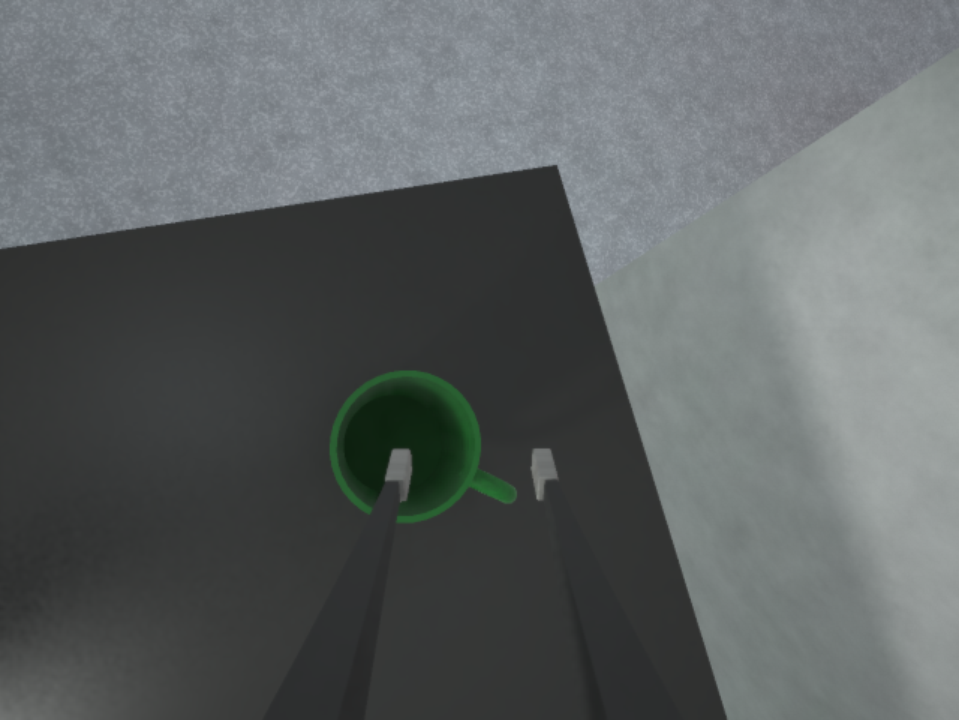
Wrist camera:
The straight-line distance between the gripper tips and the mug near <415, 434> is 17.8 centimetres.
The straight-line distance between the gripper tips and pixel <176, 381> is 23.7 centimetres.
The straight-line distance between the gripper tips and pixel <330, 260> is 23.0 centimetres.
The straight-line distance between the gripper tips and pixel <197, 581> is 23.4 centimetres.
